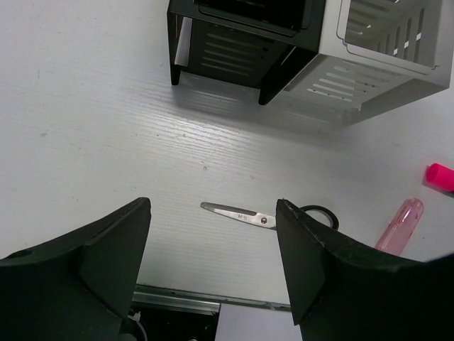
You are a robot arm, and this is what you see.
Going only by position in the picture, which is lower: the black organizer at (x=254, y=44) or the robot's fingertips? the robot's fingertips
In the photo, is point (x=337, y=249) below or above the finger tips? below
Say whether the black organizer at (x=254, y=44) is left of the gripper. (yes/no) no
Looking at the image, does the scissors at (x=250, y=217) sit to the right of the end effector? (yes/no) yes
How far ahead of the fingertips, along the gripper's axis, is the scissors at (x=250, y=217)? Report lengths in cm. ~7.7 cm
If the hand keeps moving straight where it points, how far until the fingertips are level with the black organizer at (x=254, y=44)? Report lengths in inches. ~5.1 in
